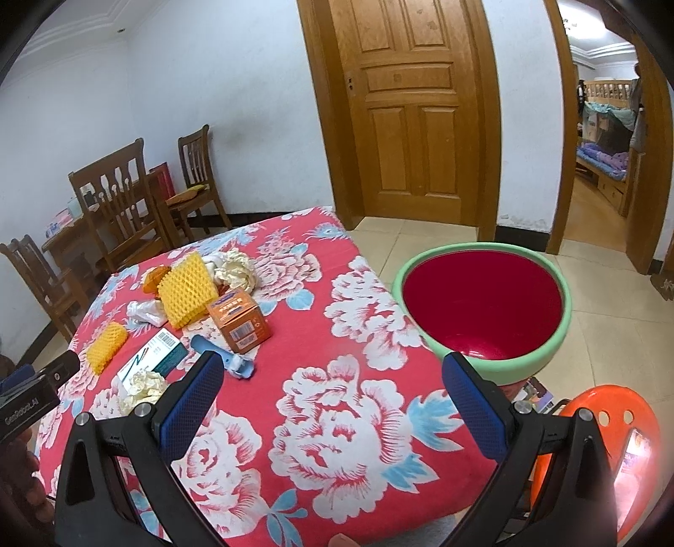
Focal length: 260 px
[INFO] the red basin at (482,306) observed depth (centimeters): 41.8
[INFO] range to point (230,184) (centimeters): 185.2
[INFO] point (210,207) camera distance (centimeters): 205.0
[INFO] point (329,180) camera depth (centimeters): 153.8
